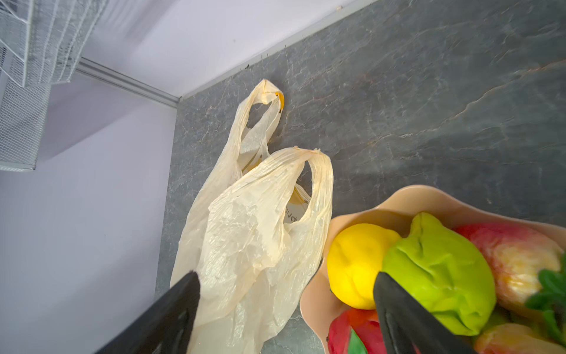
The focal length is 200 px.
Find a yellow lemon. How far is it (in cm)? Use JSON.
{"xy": [355, 263], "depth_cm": 18.4}
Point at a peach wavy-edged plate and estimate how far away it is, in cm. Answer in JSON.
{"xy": [395, 202], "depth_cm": 20.1}
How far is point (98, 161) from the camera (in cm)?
58.2
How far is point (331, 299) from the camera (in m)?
0.243
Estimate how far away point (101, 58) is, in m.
0.542
